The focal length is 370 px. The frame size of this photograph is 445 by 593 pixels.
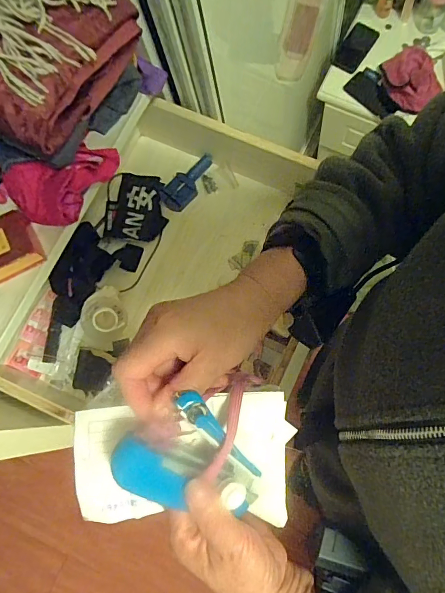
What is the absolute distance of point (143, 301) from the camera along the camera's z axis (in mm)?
664

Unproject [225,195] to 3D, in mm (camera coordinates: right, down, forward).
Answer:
(14, -174, 709)

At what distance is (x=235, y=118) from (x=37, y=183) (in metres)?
0.887

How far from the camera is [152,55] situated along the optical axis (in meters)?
0.609

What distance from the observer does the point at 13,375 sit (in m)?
0.640

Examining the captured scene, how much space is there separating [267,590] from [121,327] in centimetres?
48.1

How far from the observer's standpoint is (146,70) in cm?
62.5

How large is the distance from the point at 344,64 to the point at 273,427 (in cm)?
120.3

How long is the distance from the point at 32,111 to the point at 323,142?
98.3 centimetres

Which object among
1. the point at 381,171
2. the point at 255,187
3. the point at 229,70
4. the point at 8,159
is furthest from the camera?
the point at 229,70

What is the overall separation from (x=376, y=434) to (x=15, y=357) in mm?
620

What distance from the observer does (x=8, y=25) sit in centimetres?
45.3

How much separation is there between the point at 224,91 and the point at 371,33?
476 mm

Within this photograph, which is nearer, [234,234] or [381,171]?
[381,171]

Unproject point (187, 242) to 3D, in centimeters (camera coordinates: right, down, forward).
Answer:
(-5.4, -8.8, 69.5)

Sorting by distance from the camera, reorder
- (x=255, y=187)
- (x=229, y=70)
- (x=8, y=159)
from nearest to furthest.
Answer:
1. (x=8, y=159)
2. (x=255, y=187)
3. (x=229, y=70)

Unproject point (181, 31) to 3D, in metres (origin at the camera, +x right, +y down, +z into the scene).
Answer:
(-0.044, -0.339, 0.551)

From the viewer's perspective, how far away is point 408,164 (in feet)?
0.960

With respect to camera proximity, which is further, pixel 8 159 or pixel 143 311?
pixel 143 311

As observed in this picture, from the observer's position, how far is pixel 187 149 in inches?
29.03

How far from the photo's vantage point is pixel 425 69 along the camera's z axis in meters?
0.986

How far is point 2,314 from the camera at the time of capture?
0.567 metres

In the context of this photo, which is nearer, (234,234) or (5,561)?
(234,234)
